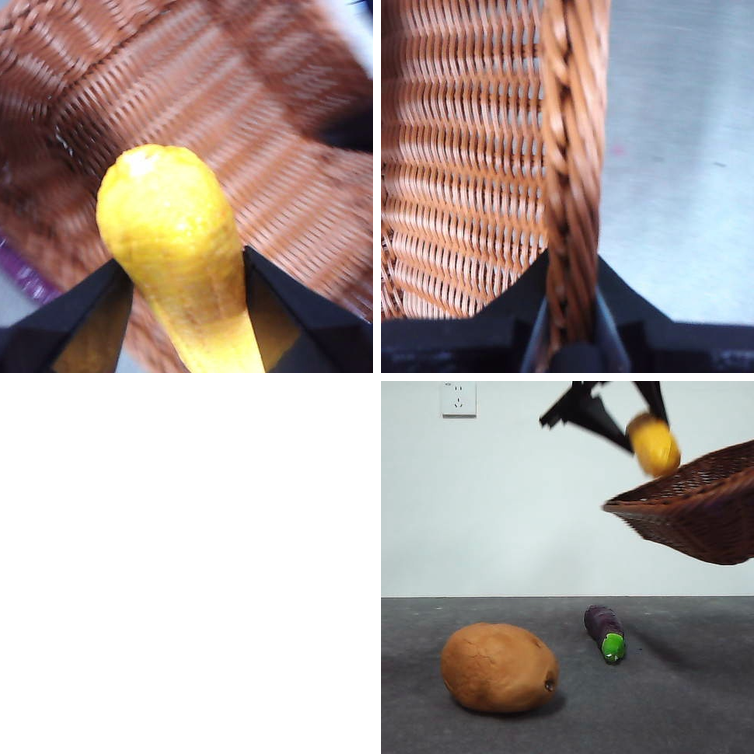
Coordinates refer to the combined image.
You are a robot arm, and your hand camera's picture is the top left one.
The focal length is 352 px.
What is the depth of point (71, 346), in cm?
7.6
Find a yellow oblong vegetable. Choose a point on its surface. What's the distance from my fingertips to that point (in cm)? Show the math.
Where the fingertips would meet: pixel (188, 258), depth ~ 13.3 cm
Yellow oblong vegetable: pixel (170, 248), depth ~ 9.2 cm
Forward = object depth - fingertip depth = 9.2 - 13.3 = -4.1 cm
Right of the fingertips ~ -0.5 cm
Down from the fingertips ~ -1.1 cm
Distance = sqrt(forward**2 + right**2 + down**2) = sqrt((-4.1)**2 + (-0.5)**2 + (-1.1)**2) = 4.3 cm
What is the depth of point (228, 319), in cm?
11.4
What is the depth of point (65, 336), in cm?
7.4
